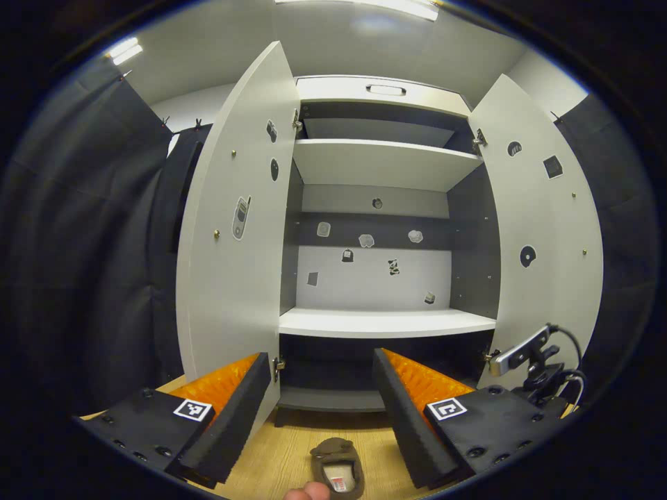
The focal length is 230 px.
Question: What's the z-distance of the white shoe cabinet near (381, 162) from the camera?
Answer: Around 66.0 centimetres

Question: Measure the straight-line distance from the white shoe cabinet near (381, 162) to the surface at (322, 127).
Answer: Around 28.8 centimetres

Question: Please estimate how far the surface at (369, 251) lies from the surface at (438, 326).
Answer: Around 42.3 centimetres

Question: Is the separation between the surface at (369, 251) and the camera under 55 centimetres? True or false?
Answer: False

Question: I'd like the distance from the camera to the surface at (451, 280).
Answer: Around 76.8 centimetres

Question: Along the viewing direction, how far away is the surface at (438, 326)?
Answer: Around 44.5 centimetres

